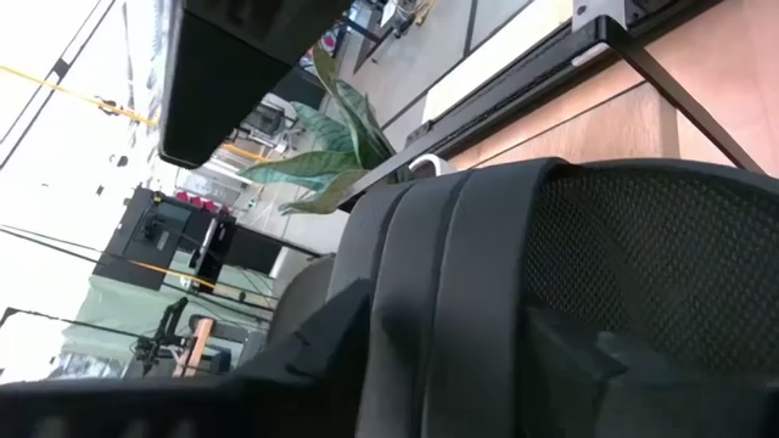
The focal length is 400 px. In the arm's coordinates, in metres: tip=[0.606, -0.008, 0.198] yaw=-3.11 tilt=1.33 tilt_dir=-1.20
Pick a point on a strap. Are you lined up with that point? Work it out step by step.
Strap: pixel (488, 268)
Where the gripper would land if lowered straight down: (429, 291)
Offset right in the image: about 0.024 m
Offset up in the image: about -0.009 m (as if seen from straight overhead; perspective puts the point's pixel above the landing spot)
Image right, in the arm's axes = (cos(yaw), sin(yaw)) = (cos(-3.11), sin(-3.11)) = (-1.000, -0.032)
Image up, in the arm's axes = (-sin(yaw), cos(yaw)) = (0.032, -1.000)
Move = offset right * image right + offset up * image up = 0.024 * (-1.000, -0.032) + (-0.009) * (0.032, -1.000) = (-0.024, 0.008) m
Goal = tip + move = (0.606, -0.008) + (-0.024, 0.008) = (0.582, 0.000) m
Distance to move = sqrt((-0.024)^2 + 0.008^2) = 0.025 m
Lined up (within 0.02 m)? 0.025 >= 0.02, so no
